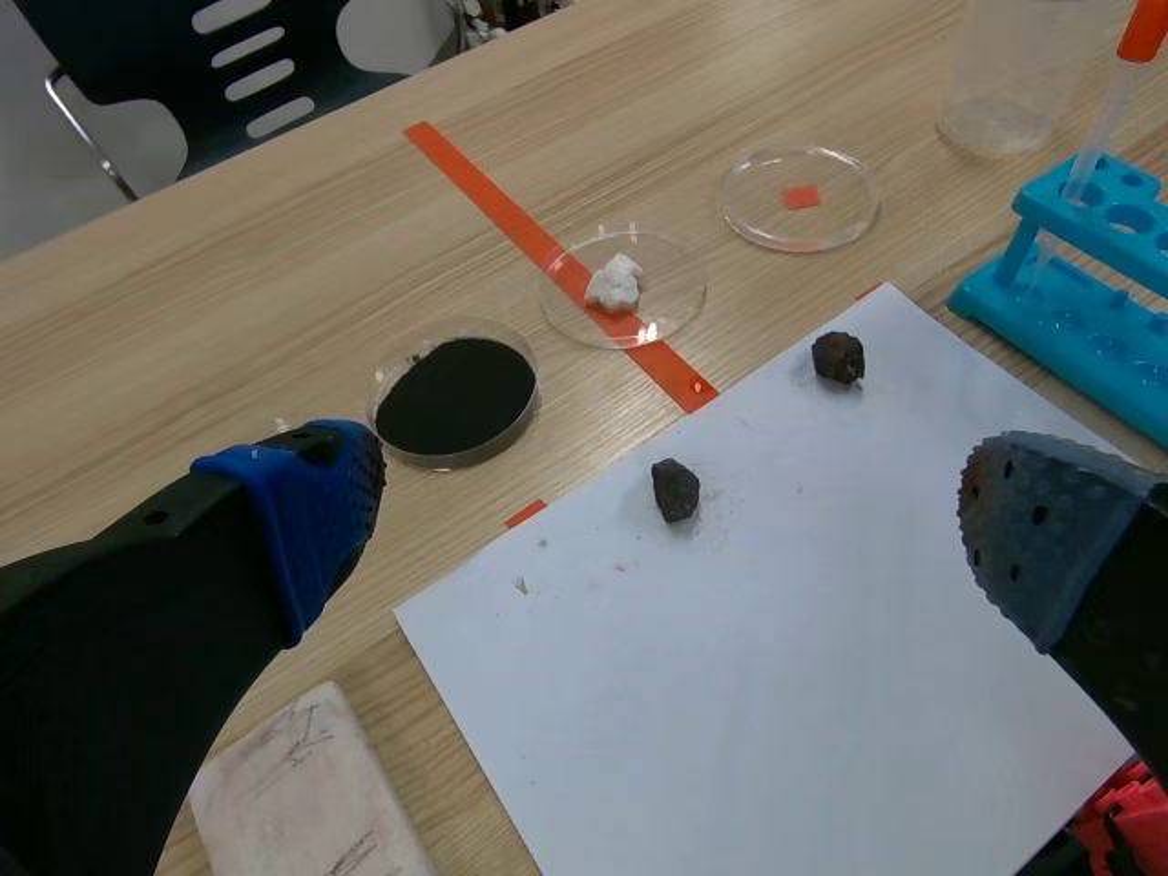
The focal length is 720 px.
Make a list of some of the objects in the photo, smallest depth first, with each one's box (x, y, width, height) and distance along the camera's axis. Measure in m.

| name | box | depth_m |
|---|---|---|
| white paper sheet | [398, 287, 732, 589] | 0.286 |
| dark brown rock | [652, 458, 49, 66] | 0.308 |
| blue test tube rack | [949, 155, 219, 290] | 0.339 |
| dark brown rock | [812, 332, 53, 53] | 0.339 |
| black powder | [376, 338, 161, 118] | 0.367 |
| petri dish | [367, 319, 171, 152] | 0.367 |
| white chunk | [586, 254, 56, 58] | 0.384 |
| clear plastic cup | [938, 0, 177, 157] | 0.397 |
| petri dish | [535, 221, 171, 128] | 0.402 |
| petri dish | [719, 146, 161, 106] | 0.429 |
| red plastic object | [783, 184, 38, 26] | 0.429 |
| black chair | [16, 0, 391, 201] | 0.869 |

